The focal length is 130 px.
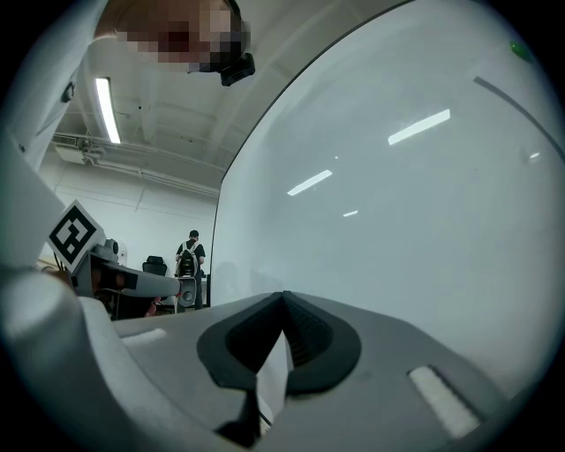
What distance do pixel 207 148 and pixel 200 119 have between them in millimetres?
778

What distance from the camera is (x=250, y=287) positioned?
269 mm

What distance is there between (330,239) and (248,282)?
219 millimetres

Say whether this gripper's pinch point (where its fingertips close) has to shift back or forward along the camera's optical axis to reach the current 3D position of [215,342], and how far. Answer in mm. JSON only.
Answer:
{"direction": "back", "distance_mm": 64}

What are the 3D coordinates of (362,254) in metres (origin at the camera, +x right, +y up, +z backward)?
(0.074, -0.029, -0.113)

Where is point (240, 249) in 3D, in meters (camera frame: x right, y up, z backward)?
(-0.111, -0.066, -0.335)

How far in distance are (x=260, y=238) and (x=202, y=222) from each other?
3269 millimetres

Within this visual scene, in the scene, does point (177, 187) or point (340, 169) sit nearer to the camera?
point (340, 169)

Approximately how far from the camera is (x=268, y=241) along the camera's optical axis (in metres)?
0.24

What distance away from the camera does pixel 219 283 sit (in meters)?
0.47

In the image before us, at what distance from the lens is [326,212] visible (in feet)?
0.50

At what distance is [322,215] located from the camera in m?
0.15

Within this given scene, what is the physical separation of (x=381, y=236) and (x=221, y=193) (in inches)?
28.58

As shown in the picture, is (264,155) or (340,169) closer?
(340,169)

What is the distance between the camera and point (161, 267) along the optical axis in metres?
2.10

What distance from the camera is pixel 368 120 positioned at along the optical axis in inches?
4.58

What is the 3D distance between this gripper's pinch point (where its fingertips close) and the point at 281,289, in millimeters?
96

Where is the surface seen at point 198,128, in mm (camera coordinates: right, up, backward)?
(-1759, 1981, -2135)

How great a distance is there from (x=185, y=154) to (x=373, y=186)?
3.97 meters

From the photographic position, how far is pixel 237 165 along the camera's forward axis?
19.80 inches

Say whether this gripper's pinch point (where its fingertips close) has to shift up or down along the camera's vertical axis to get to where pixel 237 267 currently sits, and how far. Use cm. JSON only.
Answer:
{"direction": "down", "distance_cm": 6.4}

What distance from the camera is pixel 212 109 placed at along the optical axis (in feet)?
6.05

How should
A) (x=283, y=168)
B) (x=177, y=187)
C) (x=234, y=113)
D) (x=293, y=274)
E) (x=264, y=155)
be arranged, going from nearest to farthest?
(x=293, y=274), (x=283, y=168), (x=264, y=155), (x=234, y=113), (x=177, y=187)

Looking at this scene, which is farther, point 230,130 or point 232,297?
point 230,130

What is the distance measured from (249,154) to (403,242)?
17.76 inches

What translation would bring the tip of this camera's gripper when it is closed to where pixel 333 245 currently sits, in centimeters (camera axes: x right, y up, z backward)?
(6.1, 2.9, -3.2)

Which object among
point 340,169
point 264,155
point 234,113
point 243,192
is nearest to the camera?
point 340,169
